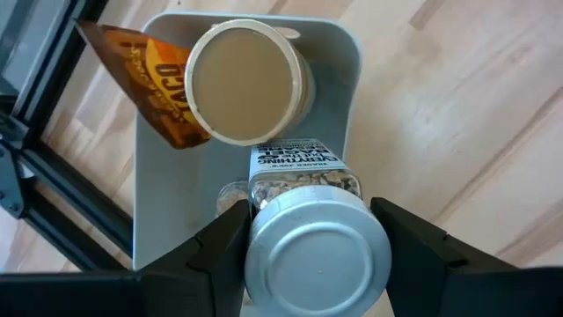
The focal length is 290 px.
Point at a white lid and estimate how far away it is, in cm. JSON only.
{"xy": [243, 23], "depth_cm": 12.7}
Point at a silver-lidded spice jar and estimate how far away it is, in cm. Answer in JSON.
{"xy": [294, 163], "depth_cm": 11.6}
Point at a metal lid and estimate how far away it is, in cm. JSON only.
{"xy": [318, 265], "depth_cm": 8.1}
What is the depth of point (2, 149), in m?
0.285
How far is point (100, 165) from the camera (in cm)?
29.2
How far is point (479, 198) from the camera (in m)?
0.226
